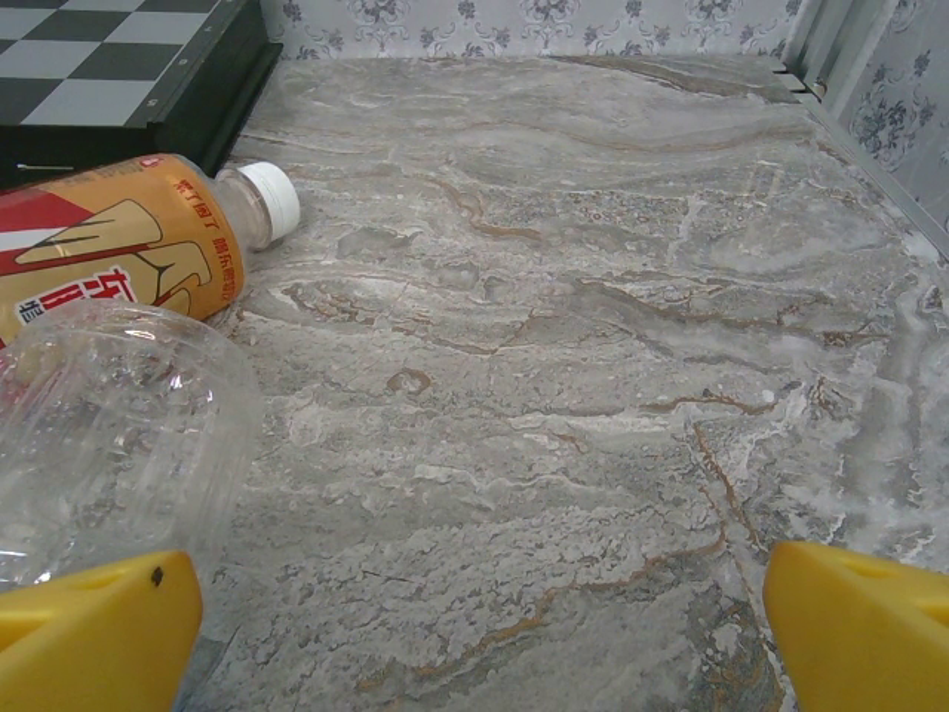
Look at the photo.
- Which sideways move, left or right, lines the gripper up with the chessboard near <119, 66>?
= left
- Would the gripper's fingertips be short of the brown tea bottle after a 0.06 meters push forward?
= yes
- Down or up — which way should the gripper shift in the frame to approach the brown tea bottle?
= up
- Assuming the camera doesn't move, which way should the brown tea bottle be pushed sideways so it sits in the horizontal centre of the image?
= right
